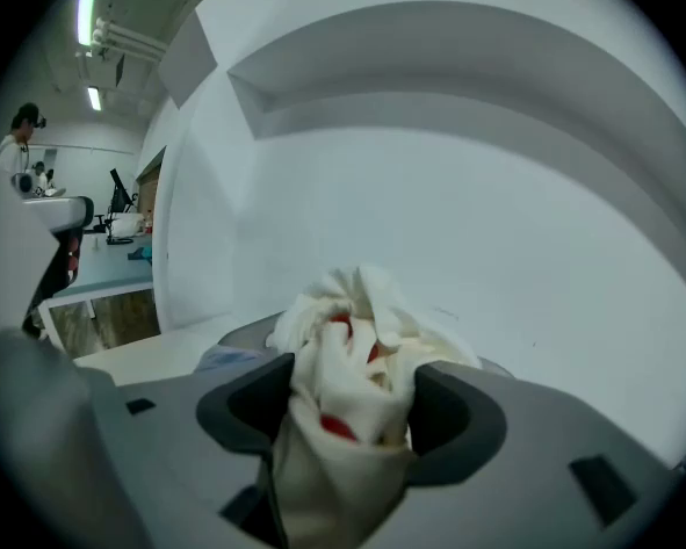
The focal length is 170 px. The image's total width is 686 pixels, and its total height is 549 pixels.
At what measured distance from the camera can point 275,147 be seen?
372mm

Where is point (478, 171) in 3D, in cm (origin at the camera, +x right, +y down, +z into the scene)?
(20.6, -15.8, 20.3)

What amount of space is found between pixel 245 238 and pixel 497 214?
55.8 centimetres

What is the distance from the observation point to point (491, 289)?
21.7 centimetres

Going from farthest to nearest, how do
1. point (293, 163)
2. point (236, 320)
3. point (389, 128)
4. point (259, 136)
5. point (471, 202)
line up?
1. point (236, 320)
2. point (259, 136)
3. point (293, 163)
4. point (389, 128)
5. point (471, 202)

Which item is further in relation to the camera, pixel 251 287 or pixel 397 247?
pixel 251 287

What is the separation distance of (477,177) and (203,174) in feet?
1.885

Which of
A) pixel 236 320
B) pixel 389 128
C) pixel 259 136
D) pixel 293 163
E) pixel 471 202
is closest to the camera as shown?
pixel 471 202

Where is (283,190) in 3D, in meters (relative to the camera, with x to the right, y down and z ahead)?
(-0.137, -0.192, 0.372)

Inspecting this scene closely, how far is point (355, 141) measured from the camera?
282mm

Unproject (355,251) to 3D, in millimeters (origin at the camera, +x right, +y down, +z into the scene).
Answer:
(23, -41, 310)

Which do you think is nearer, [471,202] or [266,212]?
[471,202]

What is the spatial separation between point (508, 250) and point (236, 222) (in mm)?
632

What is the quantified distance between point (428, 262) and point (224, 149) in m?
0.550

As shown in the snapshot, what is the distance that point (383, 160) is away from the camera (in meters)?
0.267

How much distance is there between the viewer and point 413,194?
25.4cm

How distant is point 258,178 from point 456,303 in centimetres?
53.0

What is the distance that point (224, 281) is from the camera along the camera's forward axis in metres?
0.493

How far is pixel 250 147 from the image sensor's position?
407mm

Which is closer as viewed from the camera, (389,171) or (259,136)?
(389,171)

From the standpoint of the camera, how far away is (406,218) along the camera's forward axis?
0.866ft

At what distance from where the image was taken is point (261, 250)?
422mm

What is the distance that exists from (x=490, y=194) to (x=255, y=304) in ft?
1.848
